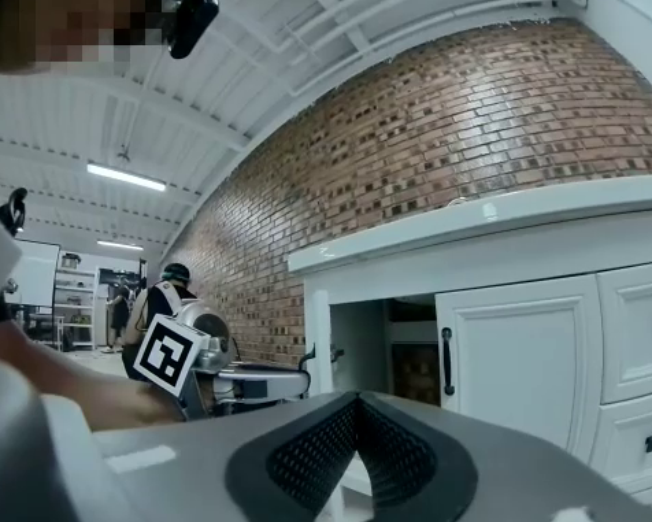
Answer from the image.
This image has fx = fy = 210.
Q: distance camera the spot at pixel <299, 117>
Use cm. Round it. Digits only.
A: 167
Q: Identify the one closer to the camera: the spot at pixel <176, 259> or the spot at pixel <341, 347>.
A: spot at pixel <341, 347>
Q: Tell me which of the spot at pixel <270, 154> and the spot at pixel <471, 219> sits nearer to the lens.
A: spot at pixel <471, 219>
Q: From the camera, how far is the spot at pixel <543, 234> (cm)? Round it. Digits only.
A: 23
